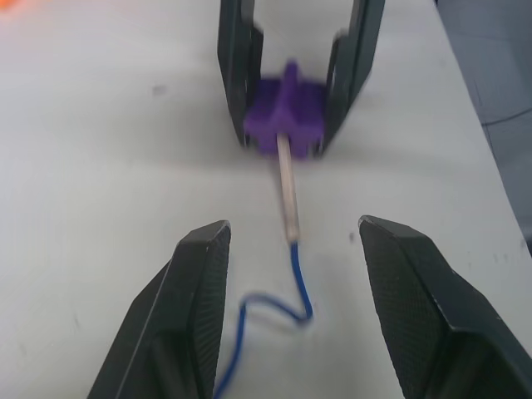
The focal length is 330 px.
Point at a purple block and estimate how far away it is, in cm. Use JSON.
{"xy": [288, 104], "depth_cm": 13.3}
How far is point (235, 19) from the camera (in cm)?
12.2
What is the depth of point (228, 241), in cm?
9.6
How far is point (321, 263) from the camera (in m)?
0.125
